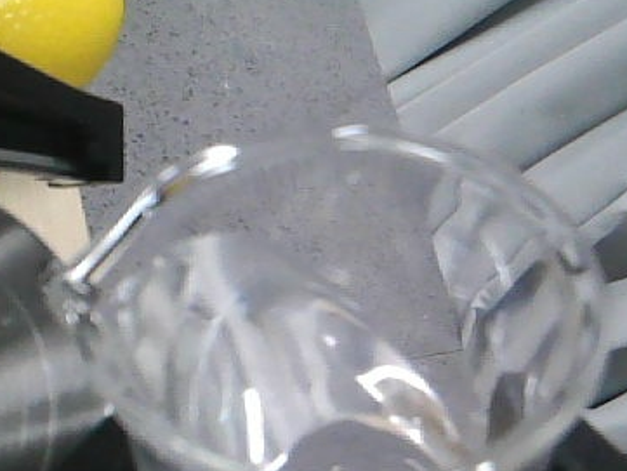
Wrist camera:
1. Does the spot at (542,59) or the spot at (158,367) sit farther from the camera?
the spot at (542,59)
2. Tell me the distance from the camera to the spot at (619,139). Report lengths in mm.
502 mm
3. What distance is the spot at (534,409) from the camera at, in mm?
102 mm
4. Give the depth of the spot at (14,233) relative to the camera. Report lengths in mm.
96 mm
